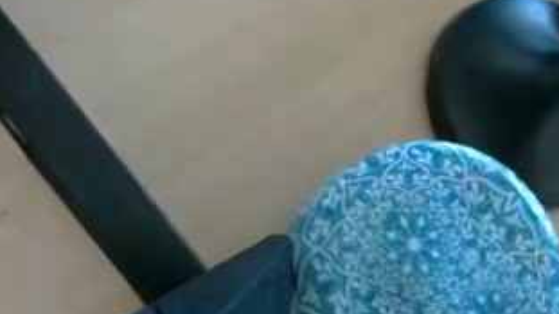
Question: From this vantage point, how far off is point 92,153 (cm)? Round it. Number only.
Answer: 12

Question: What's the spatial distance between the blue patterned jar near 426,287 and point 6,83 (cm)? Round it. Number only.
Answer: 9

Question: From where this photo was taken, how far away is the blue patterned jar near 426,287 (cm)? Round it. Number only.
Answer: 11

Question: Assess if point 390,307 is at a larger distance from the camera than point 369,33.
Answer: no

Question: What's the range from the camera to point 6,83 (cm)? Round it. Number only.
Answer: 12

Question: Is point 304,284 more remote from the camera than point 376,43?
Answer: no

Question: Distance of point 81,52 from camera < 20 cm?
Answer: yes

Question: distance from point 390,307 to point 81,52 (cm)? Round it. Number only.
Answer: 10

